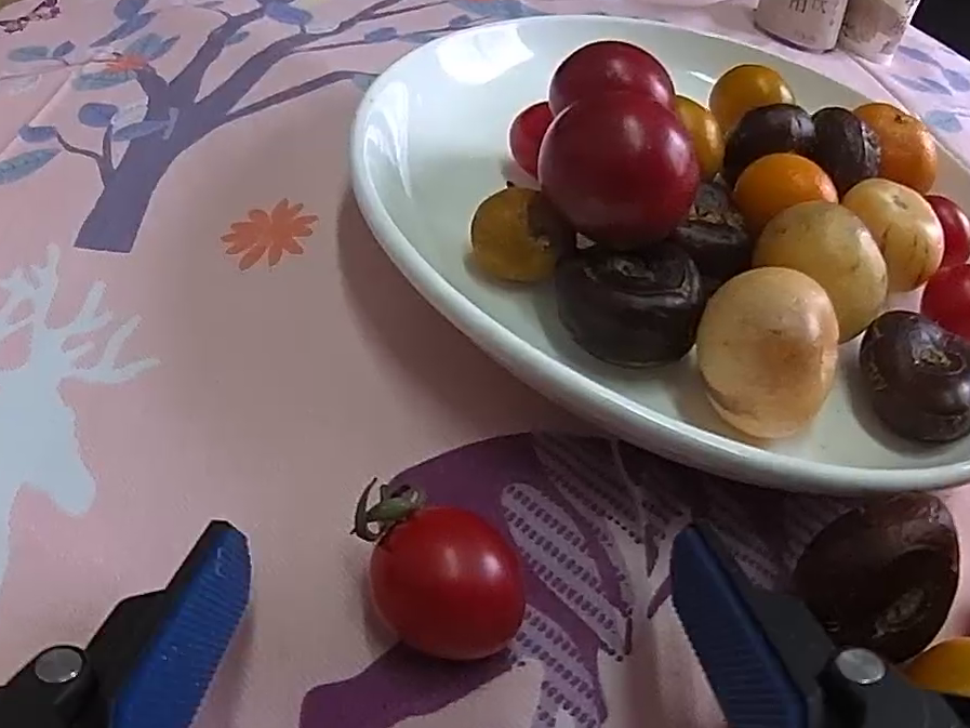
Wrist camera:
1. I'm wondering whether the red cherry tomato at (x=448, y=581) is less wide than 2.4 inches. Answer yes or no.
Yes.
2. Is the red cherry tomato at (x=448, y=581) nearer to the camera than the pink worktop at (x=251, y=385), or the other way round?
The red cherry tomato.
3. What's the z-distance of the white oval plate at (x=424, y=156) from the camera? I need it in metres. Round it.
0.22 metres.
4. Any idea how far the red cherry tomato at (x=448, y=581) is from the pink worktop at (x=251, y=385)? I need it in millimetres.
84 millimetres.
